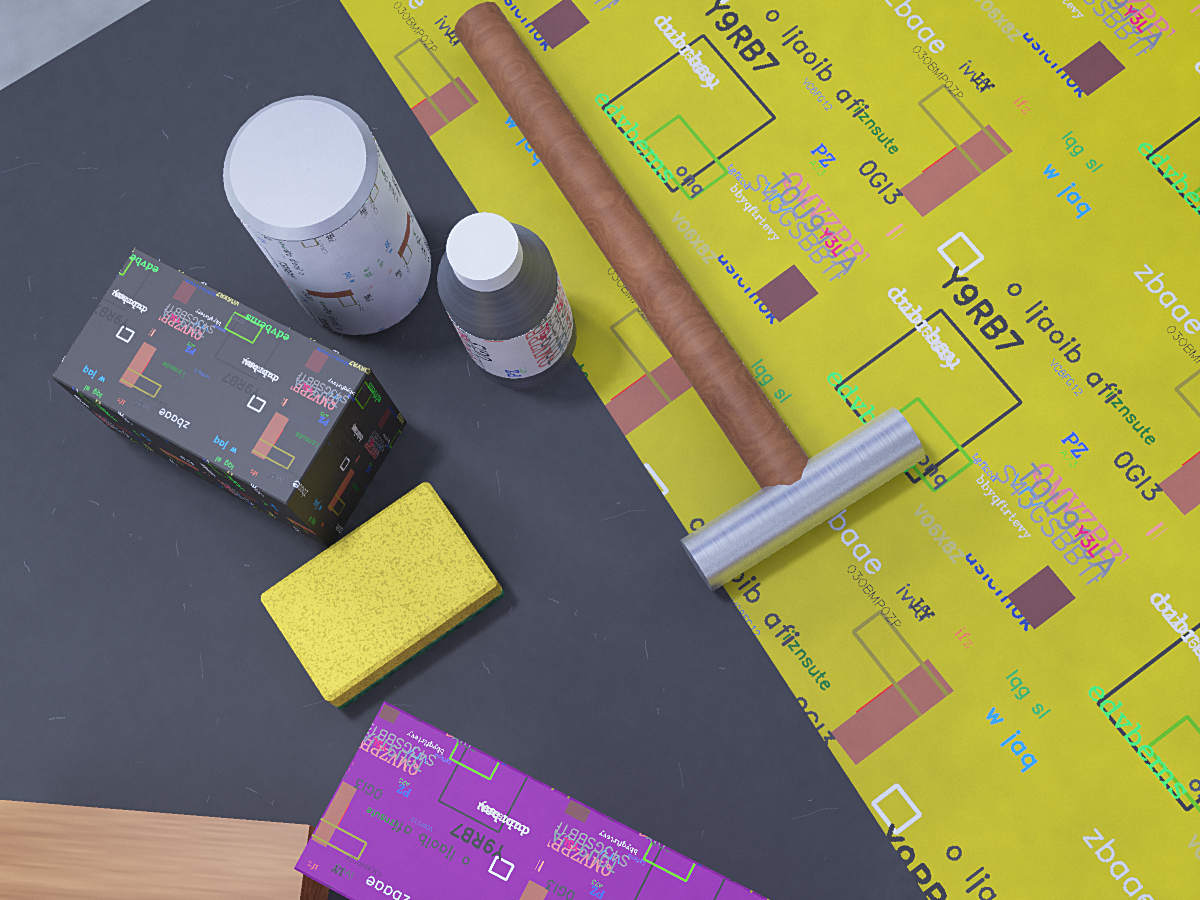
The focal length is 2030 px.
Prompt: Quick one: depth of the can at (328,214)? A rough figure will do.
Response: 83 centimetres or so.

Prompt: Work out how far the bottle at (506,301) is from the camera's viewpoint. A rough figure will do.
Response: It's roughly 85 centimetres from the lens.

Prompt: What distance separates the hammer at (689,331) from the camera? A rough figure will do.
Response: I'd say 90 centimetres.

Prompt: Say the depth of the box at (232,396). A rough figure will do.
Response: Looks like 86 centimetres.

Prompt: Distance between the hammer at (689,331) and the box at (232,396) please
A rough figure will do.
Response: Best guess: 20 centimetres.

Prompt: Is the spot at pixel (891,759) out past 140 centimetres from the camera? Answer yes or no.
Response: no

